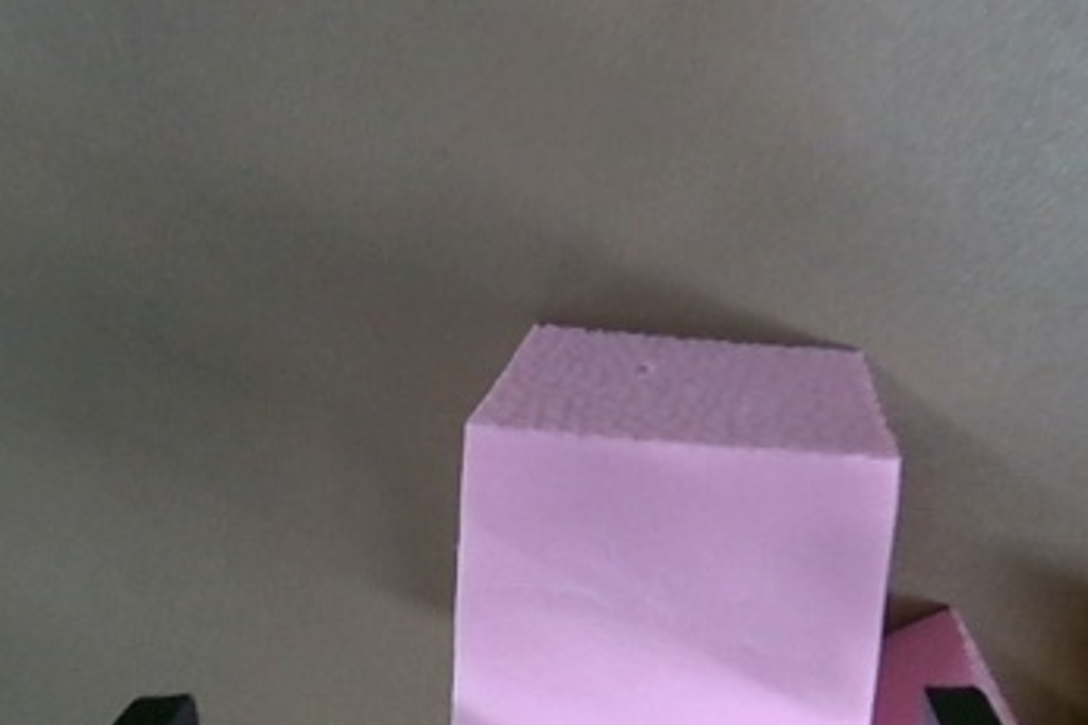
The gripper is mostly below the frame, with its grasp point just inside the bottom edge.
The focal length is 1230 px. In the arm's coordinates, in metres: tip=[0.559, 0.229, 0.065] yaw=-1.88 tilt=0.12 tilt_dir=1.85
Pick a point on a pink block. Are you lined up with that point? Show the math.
Pink block: at (673, 499)
Going straight down, the gripper lands at: (568, 688)
Gap right in the picture ~ 0.015 m
Gap up in the picture ~ 0.028 m
Picture right, in the arm's axes = (cos(yaw), sin(yaw)) = (cos(-1.88), sin(-1.88)) = (-0.304, -0.953)
Picture up, in the arm's axes = (-sin(yaw), cos(yaw)) = (0.953, -0.304)
Move = gap right * picture right + gap up * picture up = 0.015 * (-0.304, -0.953) + 0.028 * (0.953, -0.304) = (0.022, -0.023) m
Goal = tip + move = (0.559, 0.229) + (0.022, -0.023) = (0.581, 0.206) m
Length of the move = sqrt(0.022**2 + (-0.023)**2) = 0.032 m
Lined up (within 0.02 m)? 0.032 >= 0.02, so no
